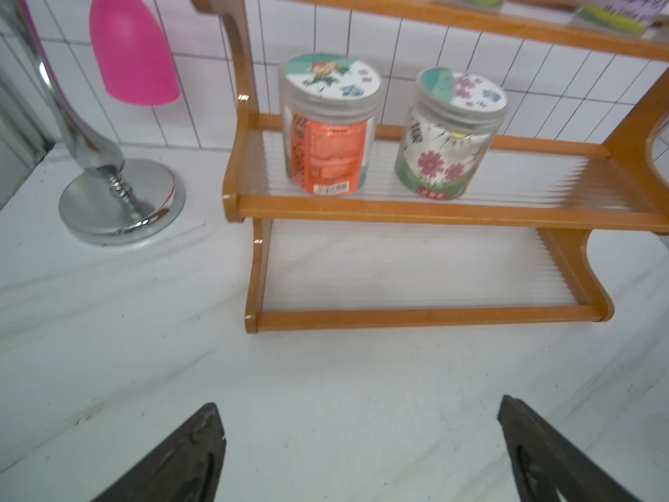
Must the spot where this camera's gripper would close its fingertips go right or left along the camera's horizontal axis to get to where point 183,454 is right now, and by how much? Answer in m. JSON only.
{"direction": "left", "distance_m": 0.048}

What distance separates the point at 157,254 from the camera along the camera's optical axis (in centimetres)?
38.5

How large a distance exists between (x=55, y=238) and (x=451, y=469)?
20.84 inches

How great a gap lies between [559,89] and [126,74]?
69.7 centimetres

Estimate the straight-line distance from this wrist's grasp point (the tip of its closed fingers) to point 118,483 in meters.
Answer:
0.062

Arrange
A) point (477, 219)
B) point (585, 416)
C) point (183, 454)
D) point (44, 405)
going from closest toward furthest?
point (183, 454) < point (477, 219) < point (44, 405) < point (585, 416)

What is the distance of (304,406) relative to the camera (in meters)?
0.298

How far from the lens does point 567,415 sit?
0.310 m

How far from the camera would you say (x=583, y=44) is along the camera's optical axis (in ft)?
0.622

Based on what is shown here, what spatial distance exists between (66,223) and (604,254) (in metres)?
0.821

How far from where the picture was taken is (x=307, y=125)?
8.55 inches

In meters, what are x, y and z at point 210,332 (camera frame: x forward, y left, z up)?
(0.333, 0.140, -0.087)

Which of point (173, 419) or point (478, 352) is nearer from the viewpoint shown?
point (173, 419)

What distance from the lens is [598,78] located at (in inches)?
19.54

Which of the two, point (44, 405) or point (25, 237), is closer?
point (44, 405)

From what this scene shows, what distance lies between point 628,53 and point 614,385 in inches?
14.21

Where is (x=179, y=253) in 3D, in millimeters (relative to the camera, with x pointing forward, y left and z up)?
(388, 202, -4)

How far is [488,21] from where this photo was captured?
0.178 m

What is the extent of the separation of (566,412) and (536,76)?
0.512 meters

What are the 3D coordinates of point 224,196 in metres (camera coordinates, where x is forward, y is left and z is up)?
(0.231, 0.086, 0.040)

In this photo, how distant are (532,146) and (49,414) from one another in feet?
1.903

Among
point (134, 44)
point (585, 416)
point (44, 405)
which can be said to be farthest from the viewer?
point (134, 44)

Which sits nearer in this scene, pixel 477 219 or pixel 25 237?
pixel 477 219

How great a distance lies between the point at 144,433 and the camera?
0.908ft

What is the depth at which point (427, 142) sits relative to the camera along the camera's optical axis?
0.236m

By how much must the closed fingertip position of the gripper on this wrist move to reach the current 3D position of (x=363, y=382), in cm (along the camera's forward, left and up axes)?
(22.0, -2.7, -8.8)

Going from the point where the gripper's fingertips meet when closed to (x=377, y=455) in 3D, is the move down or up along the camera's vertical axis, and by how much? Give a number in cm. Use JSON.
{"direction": "down", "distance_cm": 14.0}
